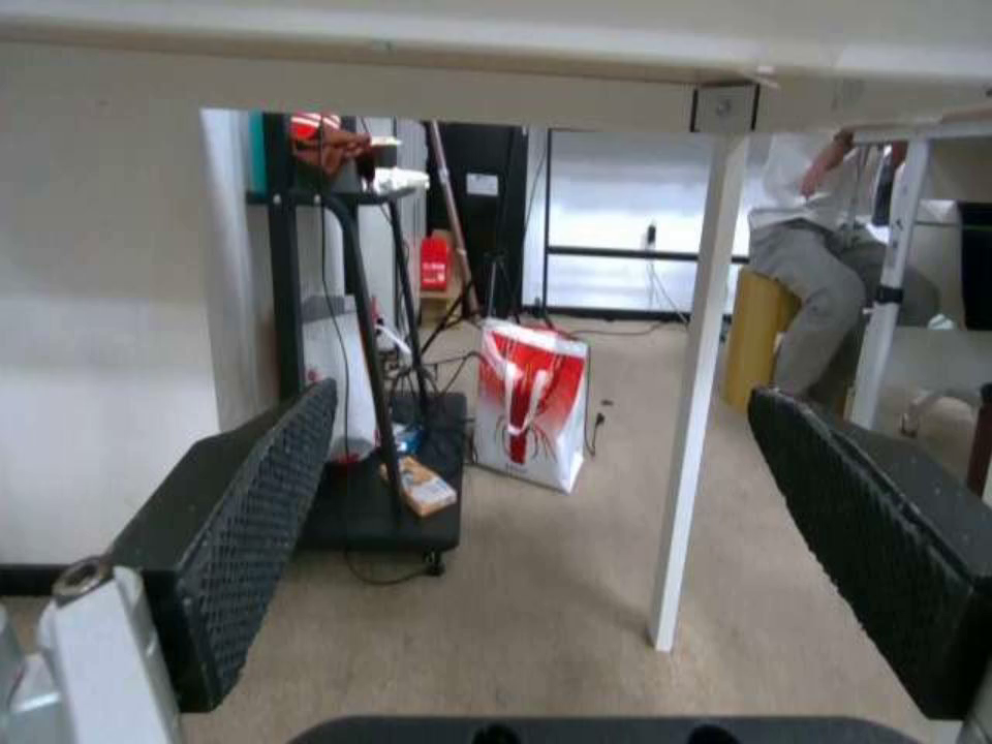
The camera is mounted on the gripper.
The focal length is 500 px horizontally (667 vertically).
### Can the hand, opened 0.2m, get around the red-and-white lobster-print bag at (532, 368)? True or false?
False.

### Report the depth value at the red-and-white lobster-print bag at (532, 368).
Approximately 1300mm.

